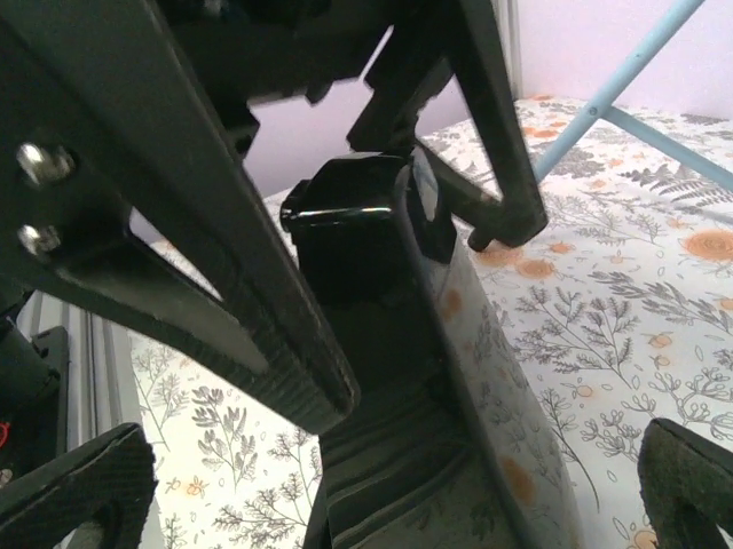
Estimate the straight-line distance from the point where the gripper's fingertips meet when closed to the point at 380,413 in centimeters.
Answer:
3.4

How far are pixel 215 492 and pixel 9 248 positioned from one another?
241 mm

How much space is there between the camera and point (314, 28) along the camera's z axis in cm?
12.6

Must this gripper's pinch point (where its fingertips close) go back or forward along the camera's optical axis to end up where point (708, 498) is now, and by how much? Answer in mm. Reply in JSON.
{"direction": "back", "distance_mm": 23}

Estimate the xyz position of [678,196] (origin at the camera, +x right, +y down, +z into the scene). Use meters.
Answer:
(0.298, -0.075, 0.453)

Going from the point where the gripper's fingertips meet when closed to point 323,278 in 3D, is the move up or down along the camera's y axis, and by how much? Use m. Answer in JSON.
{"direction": "up", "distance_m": 0.034}

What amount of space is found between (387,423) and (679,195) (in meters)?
0.454

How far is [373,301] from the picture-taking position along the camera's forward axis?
117mm

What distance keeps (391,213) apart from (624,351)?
0.267m

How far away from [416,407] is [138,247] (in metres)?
0.076

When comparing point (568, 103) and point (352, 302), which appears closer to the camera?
point (352, 302)

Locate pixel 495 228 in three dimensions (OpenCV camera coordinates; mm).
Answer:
(41, -15, 155)

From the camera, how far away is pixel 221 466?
1.013 feet

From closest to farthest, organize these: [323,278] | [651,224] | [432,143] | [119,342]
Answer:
[323,278] < [651,224] < [119,342] < [432,143]

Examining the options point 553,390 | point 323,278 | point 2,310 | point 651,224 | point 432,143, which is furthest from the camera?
point 432,143

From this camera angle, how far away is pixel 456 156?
659 millimetres

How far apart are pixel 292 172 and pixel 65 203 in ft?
2.157

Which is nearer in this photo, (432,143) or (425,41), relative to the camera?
(425,41)

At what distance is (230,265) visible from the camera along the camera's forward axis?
0.254ft

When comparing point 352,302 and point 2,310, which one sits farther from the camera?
point 2,310

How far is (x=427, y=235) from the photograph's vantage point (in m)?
0.119

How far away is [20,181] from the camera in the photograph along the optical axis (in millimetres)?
86

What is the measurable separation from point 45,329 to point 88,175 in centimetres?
49.8

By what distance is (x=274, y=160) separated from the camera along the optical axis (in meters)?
0.717

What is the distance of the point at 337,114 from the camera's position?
0.737 metres

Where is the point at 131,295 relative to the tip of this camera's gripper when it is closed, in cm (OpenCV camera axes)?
(-5.2, -3.1, 0.2)

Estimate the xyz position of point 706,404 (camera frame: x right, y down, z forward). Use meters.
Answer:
(0.190, 0.073, 0.263)
